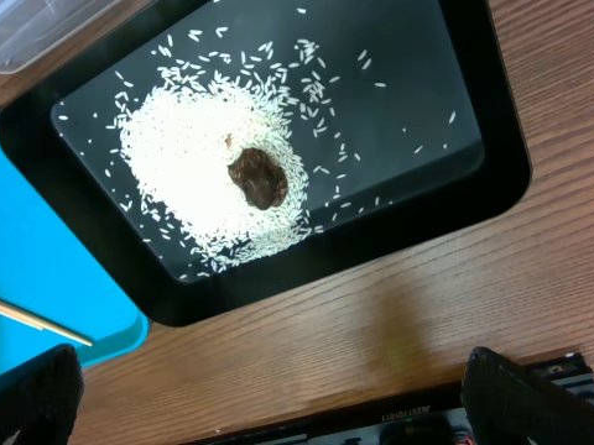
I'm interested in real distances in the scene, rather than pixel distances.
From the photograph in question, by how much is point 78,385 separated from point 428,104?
0.228 meters

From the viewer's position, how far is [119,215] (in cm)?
29.2

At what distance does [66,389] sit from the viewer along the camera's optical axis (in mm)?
87

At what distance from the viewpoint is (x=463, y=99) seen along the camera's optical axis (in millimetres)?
242

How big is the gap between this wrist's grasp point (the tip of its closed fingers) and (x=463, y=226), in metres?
0.187

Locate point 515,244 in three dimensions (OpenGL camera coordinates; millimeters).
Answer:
(153, -15, -292)

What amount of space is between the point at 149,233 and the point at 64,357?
22.5 centimetres

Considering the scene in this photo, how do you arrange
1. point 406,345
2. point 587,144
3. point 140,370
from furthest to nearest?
point 140,370, point 406,345, point 587,144

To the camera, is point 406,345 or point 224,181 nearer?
point 224,181

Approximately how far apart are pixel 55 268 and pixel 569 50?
389 mm

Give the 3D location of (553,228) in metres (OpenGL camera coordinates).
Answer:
(0.174, -0.004, -0.284)

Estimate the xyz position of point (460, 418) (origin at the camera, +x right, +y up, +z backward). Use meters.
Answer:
(0.150, -0.180, -0.379)

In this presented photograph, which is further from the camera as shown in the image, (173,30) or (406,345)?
(406,345)

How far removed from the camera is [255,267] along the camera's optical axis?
308mm

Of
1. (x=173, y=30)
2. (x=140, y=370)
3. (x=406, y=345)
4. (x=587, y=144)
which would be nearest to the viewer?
(x=173, y=30)

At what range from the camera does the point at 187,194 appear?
28.1 cm

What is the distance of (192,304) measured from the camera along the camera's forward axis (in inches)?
12.21

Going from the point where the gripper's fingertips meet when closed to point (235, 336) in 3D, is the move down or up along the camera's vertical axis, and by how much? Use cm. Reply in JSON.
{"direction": "down", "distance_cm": 6.8}

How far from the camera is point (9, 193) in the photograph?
29.0cm

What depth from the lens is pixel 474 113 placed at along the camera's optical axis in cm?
24.5

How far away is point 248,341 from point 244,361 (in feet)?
0.089

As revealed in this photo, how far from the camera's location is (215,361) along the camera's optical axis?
0.375m

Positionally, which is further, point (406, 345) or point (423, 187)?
point (406, 345)

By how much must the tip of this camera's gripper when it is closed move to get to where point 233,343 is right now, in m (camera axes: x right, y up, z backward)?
(-0.052, -0.075, -0.266)

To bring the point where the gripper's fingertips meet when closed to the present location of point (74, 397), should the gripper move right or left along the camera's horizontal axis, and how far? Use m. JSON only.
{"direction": "left", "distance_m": 0.046}

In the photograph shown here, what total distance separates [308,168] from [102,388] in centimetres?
33.0

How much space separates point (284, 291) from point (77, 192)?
16.1cm
